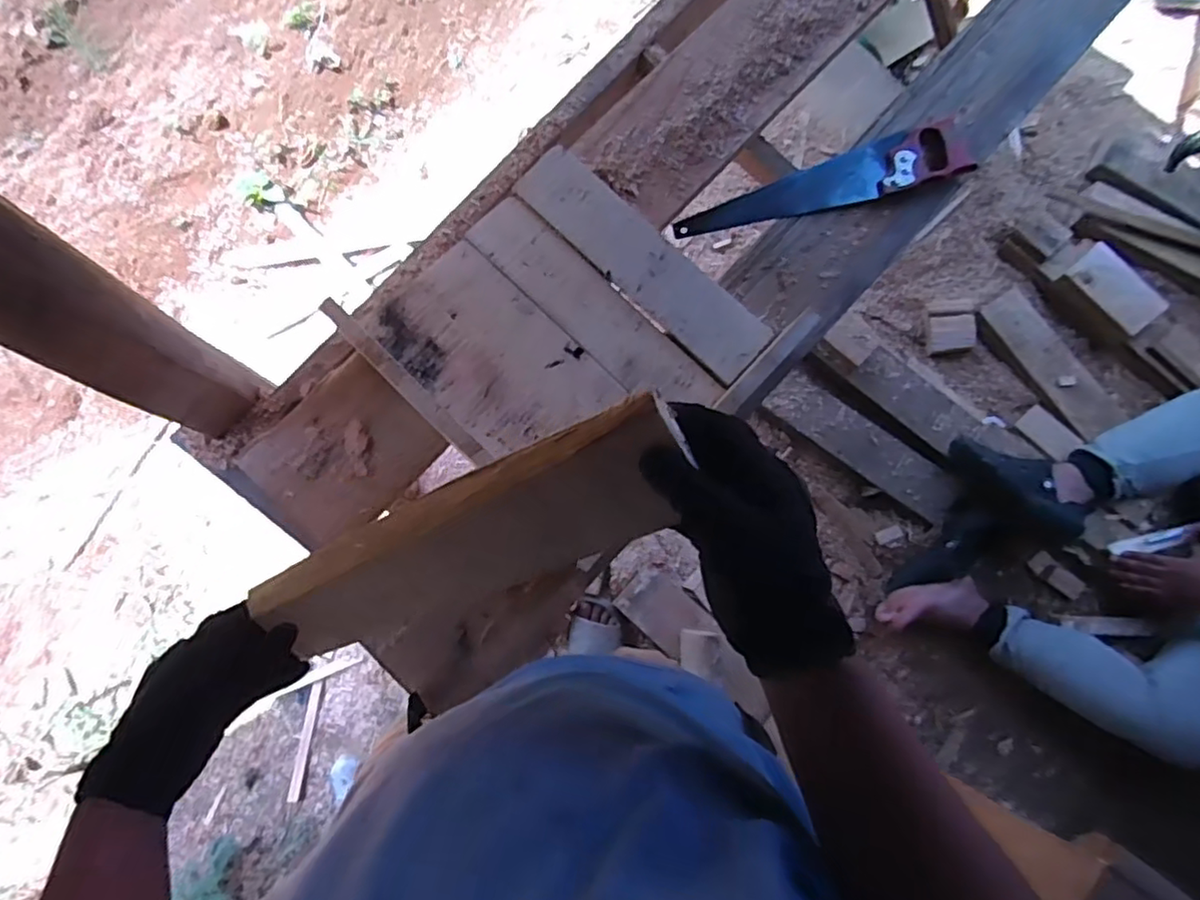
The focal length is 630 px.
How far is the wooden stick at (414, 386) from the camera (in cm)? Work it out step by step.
Endpoints: (321, 303), (487, 464)
True size ~ 26.4 cm
Size in pixels = sqrt((487 - 321)**2 + (464 - 303)**2) = 231 px
Depth = focal length * true size / size in pixels = 630 * 26.4 / 231 = 72.0 cm
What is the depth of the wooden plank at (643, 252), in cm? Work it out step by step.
Endpoints: (533, 166), (752, 361)
True size ~ 38.3 cm
Size in pixels = sqrt((752 - 533)**2 + (361 - 166)**2) = 293 px
Depth = focal length * true size / size in pixels = 630 * 38.3 / 293 = 82.4 cm
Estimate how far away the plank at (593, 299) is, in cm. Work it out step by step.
Endpoints: (497, 206), (710, 402)
True size ~ 37.6 cm
Size in pixels = sqrt((710 - 497)**2 + (402 - 206)**2) = 289 px
Depth = focal length * true size / size in pixels = 630 * 37.6 / 289 = 82.0 cm
